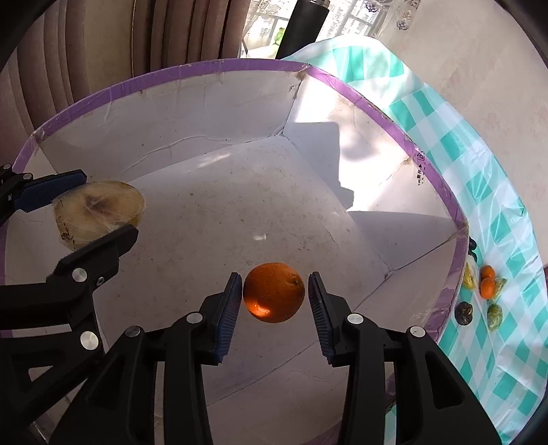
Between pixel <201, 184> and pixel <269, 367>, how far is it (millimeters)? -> around 195 mm
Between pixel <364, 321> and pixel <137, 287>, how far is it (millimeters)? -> around 178 mm
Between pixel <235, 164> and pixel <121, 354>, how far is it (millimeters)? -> around 228 mm
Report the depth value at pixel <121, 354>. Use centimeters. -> around 5 cm
